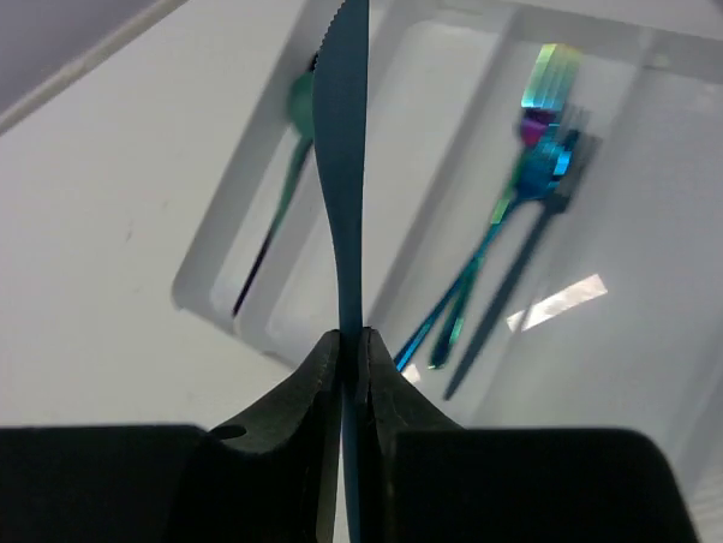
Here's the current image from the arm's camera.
Given the spot at pixel x=184, y=167 and the spot at pixel x=205, y=219, the farther one from the lens is the spot at pixel x=184, y=167.
Between the spot at pixel x=377, y=57 and the spot at pixel x=3, y=207, the one more in the foreground is the spot at pixel x=377, y=57.
The vector from the spot at pixel x=377, y=57 to the spot at pixel x=3, y=207 has a length of 419 mm.
Comparing the spot at pixel x=428, y=422 with the spot at pixel x=507, y=493, the nearer to the camera is the spot at pixel x=507, y=493.
Along the camera's viewing axis, the spot at pixel x=315, y=224 is 342 mm out.
